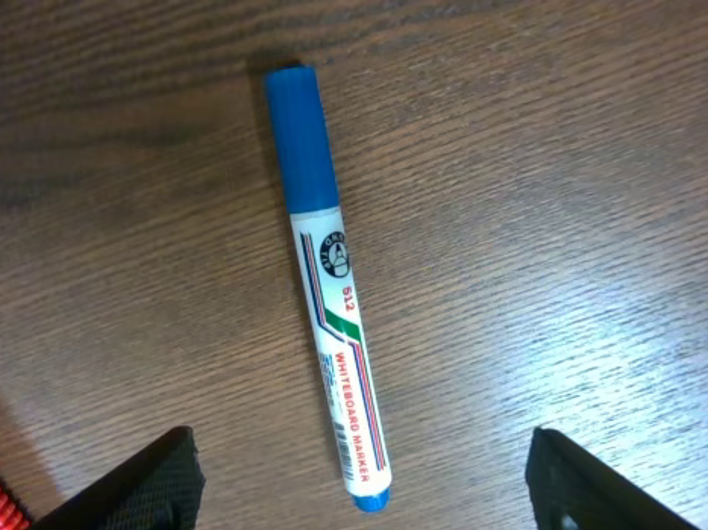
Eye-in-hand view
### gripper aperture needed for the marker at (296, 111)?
1.4 cm.

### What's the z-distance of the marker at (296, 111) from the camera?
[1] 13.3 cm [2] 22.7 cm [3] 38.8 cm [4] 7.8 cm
[1] 13.3 cm

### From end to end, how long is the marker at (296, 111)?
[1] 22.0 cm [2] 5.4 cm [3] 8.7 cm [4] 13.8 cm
[4] 13.8 cm

